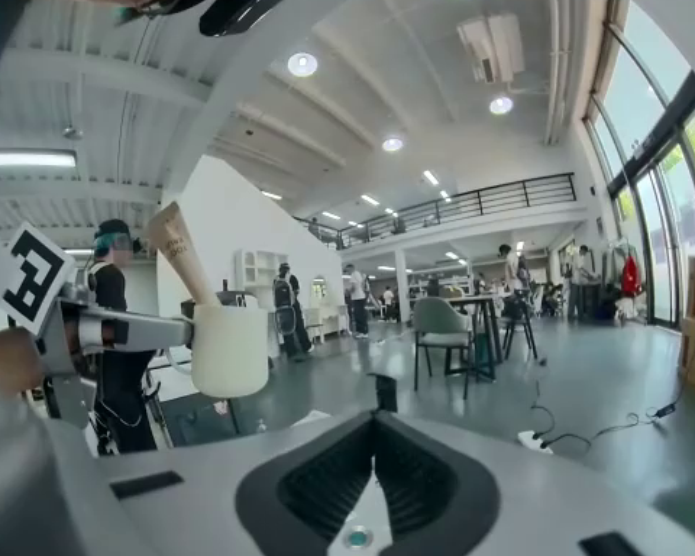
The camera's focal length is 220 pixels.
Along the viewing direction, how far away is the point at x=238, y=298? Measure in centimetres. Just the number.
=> 245
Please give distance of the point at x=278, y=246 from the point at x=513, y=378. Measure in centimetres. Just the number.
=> 430
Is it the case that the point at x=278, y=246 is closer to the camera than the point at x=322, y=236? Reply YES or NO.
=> YES
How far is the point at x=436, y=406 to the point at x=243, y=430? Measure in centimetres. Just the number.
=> 127
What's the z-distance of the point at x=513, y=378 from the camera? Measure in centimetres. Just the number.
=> 144
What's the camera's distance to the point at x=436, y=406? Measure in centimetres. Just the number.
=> 131
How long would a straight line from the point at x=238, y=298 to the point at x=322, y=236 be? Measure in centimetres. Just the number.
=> 591
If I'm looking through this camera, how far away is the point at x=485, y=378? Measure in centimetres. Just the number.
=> 157
